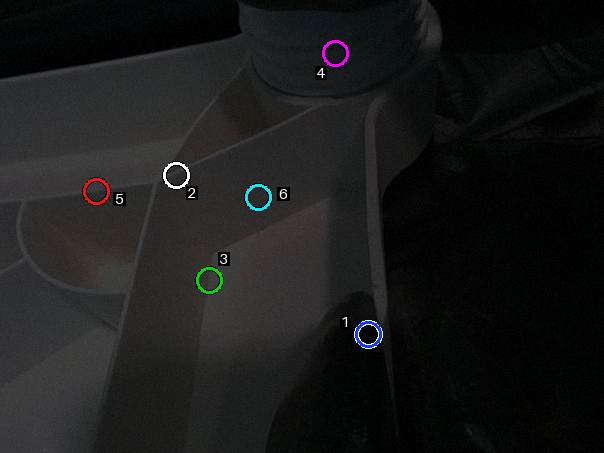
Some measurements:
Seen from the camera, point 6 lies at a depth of 14.3 cm.
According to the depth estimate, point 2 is 13.2 cm from the camera.
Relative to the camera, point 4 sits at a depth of 11.6 cm.
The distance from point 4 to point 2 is 5.2 cm.
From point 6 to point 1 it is 7.9 cm.
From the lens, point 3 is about 14.5 cm away.
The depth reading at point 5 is 14.1 cm.
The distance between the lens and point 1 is 7.1 cm.
